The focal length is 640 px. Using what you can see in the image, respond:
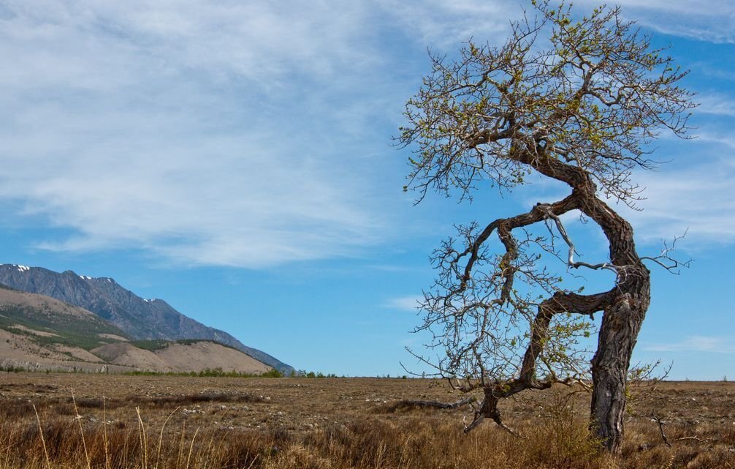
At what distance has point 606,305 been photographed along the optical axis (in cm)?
1324

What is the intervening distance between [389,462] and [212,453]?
3143mm

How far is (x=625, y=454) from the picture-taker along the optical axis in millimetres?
13317

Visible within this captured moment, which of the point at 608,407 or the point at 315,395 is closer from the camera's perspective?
the point at 608,407

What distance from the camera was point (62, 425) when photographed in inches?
527

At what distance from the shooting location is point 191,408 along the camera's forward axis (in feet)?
85.1

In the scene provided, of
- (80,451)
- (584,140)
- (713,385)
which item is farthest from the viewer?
(713,385)

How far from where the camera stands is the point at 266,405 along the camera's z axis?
3070 centimetres

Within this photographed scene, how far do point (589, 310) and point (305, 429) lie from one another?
9341 millimetres

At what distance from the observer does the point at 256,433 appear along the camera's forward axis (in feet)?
48.7

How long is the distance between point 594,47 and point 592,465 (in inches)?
338

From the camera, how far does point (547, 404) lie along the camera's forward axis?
29.1 meters

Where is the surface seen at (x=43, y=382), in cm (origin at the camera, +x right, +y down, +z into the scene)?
(-2579, 1175, 5071)

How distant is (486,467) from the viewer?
1093 centimetres

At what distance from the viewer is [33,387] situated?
42.2m

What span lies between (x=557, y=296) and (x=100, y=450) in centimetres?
925

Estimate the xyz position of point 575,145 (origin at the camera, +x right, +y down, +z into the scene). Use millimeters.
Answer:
(4354, -1852, 13527)

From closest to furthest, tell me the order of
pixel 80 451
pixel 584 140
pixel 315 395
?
pixel 80 451 → pixel 584 140 → pixel 315 395

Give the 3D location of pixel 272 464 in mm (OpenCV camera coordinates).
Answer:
(-1569, 3816, 10628)

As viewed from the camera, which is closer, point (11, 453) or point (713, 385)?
point (11, 453)

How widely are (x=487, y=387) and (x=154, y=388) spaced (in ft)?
126

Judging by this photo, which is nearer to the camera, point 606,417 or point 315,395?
point 606,417

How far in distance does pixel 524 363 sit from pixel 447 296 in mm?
2036
